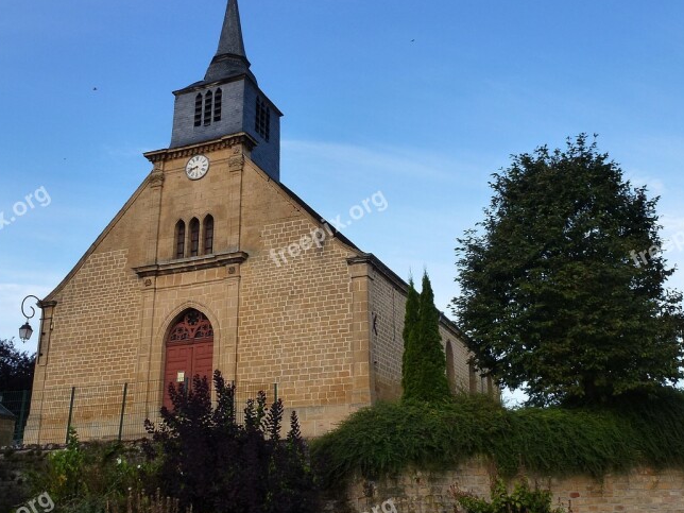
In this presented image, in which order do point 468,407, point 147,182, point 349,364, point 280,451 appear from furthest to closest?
point 147,182, point 349,364, point 468,407, point 280,451

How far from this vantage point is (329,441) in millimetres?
14957

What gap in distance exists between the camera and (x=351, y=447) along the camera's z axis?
14.6 m

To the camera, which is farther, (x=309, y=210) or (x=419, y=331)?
(x=309, y=210)

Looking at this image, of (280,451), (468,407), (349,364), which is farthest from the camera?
(349,364)

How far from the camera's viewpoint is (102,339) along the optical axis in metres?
21.9

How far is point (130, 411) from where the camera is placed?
20756 mm

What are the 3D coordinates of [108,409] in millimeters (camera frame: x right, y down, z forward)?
(-6777, 4451, 20834)

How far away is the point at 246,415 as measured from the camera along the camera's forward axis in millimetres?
13038

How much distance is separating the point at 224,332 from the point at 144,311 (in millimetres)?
2996

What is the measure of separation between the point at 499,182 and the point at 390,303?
4.62 meters

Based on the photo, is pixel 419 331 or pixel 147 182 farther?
pixel 147 182

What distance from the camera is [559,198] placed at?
18.3 meters

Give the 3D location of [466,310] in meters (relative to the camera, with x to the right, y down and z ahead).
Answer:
(3.19, 1.38, 18.11)

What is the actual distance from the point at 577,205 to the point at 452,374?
10086 mm

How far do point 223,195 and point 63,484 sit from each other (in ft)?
35.4

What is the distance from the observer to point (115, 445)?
1503 cm

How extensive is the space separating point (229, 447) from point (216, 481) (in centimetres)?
60

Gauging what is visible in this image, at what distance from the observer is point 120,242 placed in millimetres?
23046

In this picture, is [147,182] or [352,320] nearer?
[352,320]

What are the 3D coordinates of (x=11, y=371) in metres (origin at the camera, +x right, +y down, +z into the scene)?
(-16.36, 5.68, 35.57)

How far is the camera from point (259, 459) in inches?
486

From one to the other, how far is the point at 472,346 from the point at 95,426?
1097 cm
